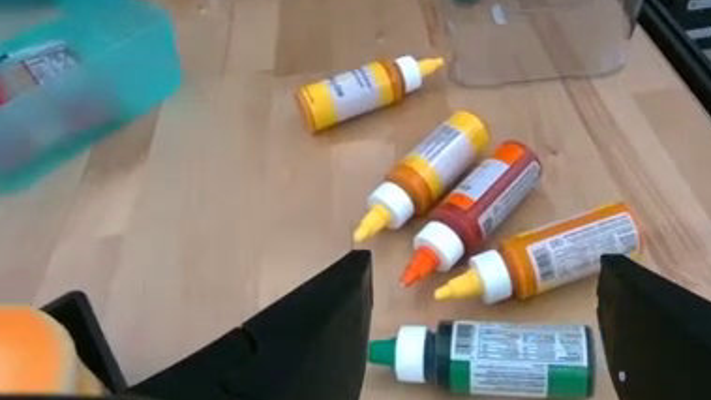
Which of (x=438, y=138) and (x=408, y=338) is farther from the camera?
(x=438, y=138)

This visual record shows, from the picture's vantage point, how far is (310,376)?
2.84 inches

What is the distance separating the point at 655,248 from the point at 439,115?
0.19 m

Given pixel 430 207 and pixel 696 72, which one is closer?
pixel 430 207

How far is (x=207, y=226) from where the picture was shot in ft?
1.39

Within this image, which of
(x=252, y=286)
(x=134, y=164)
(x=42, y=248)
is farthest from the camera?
(x=134, y=164)

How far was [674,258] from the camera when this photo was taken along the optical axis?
0.34 metres

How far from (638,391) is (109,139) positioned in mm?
491

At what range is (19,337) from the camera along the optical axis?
0.27 m

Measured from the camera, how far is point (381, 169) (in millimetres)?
435

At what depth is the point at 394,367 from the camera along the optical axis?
12.14 inches

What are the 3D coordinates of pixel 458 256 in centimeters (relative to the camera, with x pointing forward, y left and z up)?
(34.9, -6.0, -3.2)

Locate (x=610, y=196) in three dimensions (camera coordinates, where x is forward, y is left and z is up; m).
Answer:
(0.384, -0.168, 0.002)

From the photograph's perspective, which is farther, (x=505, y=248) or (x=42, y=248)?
(x=42, y=248)

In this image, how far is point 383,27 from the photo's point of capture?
57.1cm

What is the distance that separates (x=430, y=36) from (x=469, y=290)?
295 mm

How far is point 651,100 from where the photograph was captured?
1.453 ft

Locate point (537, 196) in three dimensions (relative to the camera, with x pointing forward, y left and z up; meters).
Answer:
(0.394, -0.121, 0.003)

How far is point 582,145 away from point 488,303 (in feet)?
0.49

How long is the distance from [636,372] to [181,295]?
0.34 metres

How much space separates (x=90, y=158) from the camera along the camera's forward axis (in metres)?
0.49

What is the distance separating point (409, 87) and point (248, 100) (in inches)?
5.49

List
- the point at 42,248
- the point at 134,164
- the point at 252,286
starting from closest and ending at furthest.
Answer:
the point at 252,286
the point at 42,248
the point at 134,164
